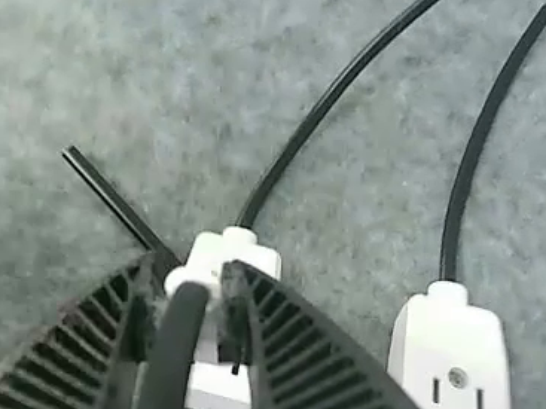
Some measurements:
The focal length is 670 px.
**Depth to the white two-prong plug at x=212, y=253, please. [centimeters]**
19.3 centimeters

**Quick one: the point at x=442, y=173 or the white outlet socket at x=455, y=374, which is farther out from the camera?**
the point at x=442, y=173

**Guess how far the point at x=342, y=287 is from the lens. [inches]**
8.8 inches

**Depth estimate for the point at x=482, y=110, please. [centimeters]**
25.6 centimeters

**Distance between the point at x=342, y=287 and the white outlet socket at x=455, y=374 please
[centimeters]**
4.4 centimeters

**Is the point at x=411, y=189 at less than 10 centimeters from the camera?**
no

